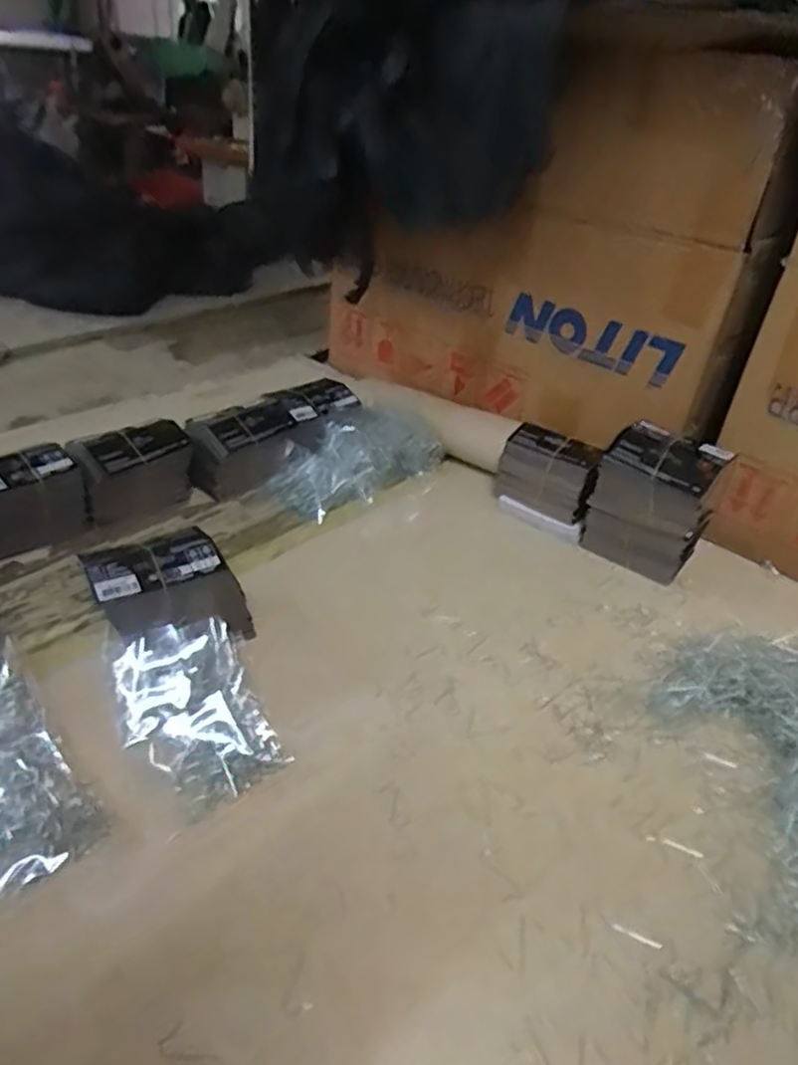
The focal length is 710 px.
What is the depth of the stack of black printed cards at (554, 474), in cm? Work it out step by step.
Endpoints: (499, 459), (592, 494)
Actual size ~ 11.3 cm
Size in the image = sqrt((592 - 499)**2 + (494 - 459)**2) = 99 px
Depth = focal length * actual size / size in the image = 710 * 11.3 / 99 = 81.0 cm
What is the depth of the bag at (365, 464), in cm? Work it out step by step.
Endpoints: (274, 498), (422, 422)
Actual size ~ 19.8 cm
Size in the image = sqrt((422 - 274)**2 + (498 - 422)**2) = 166 px
Depth = focal length * actual size / size in the image = 710 * 19.8 / 166 = 84.7 cm
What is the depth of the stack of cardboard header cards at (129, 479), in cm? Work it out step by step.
Endpoints: (85, 485), (191, 457)
Actual size ~ 11.7 cm
Size in the image = sqrt((191 - 85)**2 + (485 - 457)**2) = 110 px
Depth = focal length * actual size / size in the image = 710 * 11.7 / 110 = 75.5 cm
